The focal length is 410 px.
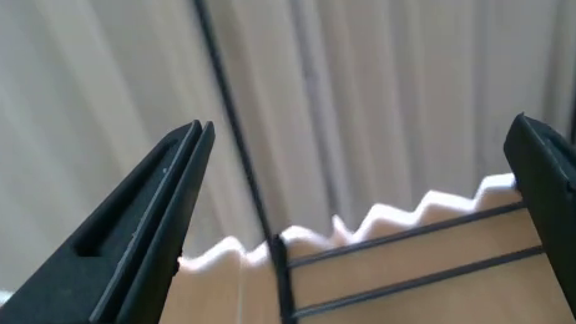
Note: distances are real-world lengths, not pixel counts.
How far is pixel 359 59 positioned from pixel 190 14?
393mm

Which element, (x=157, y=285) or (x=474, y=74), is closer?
(x=157, y=285)

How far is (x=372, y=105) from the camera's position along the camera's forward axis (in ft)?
3.354

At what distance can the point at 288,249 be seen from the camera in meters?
1.208

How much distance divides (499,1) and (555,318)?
73.0 cm

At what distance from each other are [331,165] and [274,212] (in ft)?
0.773

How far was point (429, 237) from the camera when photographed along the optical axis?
112.0 cm

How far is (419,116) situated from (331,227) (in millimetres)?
410

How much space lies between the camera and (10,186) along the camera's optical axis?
107.1 cm

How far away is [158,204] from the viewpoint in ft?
0.486

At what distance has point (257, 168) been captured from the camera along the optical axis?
3.628ft

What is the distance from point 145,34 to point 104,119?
239 mm

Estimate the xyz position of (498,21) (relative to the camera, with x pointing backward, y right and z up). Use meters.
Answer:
(-0.920, 0.507, 0.340)

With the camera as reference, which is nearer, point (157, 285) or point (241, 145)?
point (157, 285)

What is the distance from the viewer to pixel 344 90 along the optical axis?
3.261ft

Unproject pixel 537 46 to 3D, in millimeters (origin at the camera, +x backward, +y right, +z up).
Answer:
(-955, 633, 292)

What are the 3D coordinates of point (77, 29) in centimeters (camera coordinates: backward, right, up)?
(-88.3, -43.5, 27.9)

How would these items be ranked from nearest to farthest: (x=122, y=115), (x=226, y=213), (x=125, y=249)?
(x=125, y=249)
(x=122, y=115)
(x=226, y=213)

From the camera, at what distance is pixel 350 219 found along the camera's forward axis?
118.5 cm

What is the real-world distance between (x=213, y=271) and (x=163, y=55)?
24.36 inches

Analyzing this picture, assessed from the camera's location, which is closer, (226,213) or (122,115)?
(122,115)

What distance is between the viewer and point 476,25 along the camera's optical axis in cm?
90.8

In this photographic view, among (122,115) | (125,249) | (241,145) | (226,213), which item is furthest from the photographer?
(226,213)
